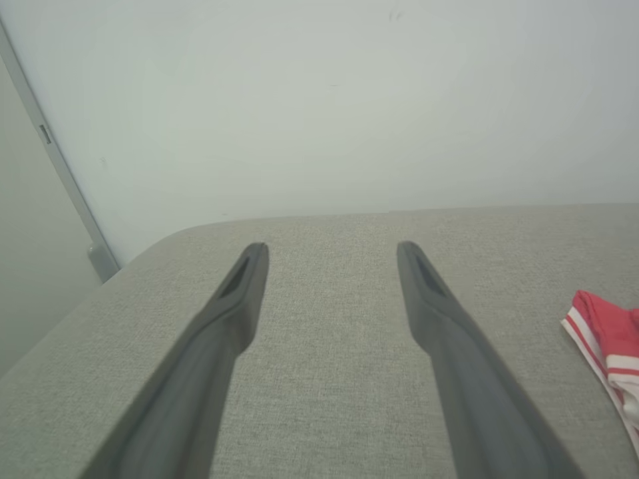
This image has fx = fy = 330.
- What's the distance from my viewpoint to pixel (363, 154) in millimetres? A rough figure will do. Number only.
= 588
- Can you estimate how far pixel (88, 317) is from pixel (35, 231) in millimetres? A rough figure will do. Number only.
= 495
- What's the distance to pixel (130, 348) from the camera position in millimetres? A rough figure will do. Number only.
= 304
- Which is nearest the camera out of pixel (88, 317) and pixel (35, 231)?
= pixel (88, 317)
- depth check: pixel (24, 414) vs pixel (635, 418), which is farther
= pixel (24, 414)
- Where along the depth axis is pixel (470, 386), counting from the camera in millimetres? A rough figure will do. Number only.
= 60
